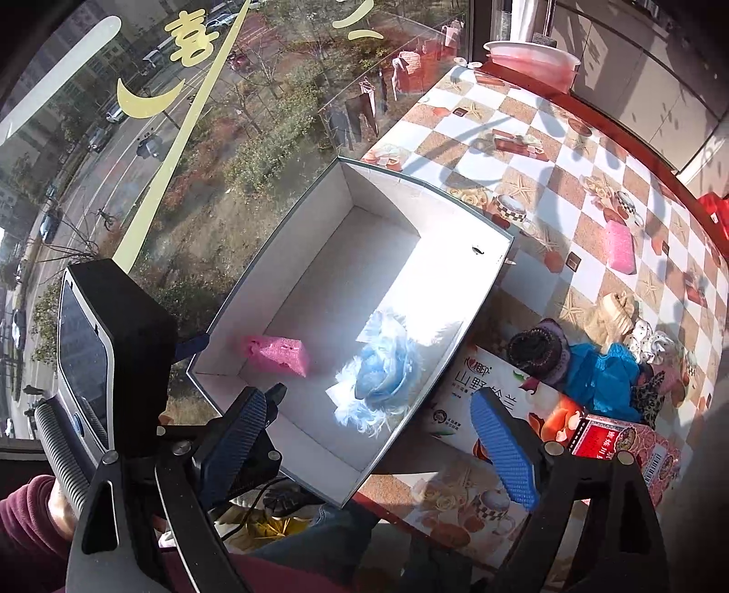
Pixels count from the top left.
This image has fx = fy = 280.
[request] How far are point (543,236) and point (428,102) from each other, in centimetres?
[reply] Just about 30.9 cm.
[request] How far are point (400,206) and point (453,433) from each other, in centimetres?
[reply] Just about 24.7 cm.
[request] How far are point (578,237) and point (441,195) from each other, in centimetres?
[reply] Just about 23.2 cm.
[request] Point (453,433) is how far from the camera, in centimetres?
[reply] Roughly 22.6 cm.
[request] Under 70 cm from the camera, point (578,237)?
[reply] yes
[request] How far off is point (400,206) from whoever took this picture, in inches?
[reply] Close to 12.2 in.
